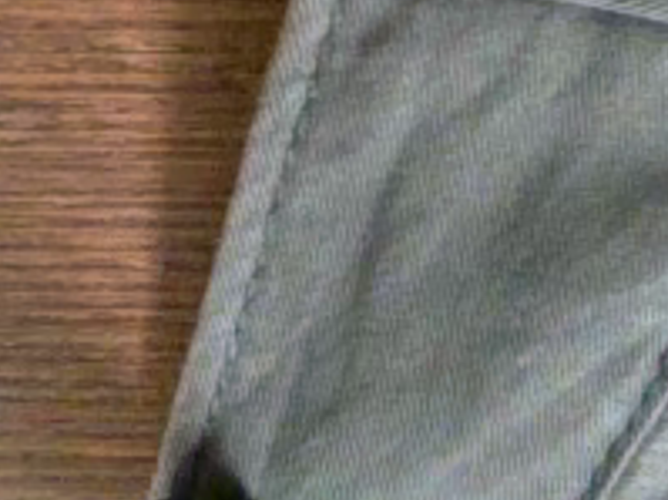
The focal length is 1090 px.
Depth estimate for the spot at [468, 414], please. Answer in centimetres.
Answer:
~10.6 centimetres.
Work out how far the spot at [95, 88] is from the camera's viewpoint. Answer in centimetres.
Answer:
~9.2 centimetres.
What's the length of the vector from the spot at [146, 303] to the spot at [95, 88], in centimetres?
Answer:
~2.0 centimetres.
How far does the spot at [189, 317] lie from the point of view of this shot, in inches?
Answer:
~3.9 inches.
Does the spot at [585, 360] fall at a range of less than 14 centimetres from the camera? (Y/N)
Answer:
Y.
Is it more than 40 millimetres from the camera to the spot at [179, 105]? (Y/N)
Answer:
Y.
